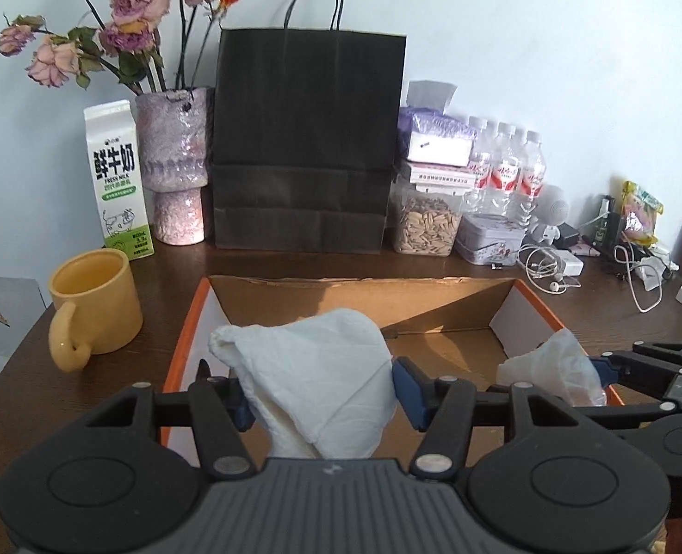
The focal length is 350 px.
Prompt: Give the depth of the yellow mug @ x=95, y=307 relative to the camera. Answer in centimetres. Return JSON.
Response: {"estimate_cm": 26.1}

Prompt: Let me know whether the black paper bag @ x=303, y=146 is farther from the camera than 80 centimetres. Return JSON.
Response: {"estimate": false}

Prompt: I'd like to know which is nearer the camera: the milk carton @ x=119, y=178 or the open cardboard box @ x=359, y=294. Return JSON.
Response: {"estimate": "open cardboard box"}

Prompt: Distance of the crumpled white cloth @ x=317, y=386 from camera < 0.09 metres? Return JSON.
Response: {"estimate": false}

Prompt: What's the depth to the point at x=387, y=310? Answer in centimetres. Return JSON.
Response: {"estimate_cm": 34.4}

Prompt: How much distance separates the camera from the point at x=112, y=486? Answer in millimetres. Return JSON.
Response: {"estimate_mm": 44}

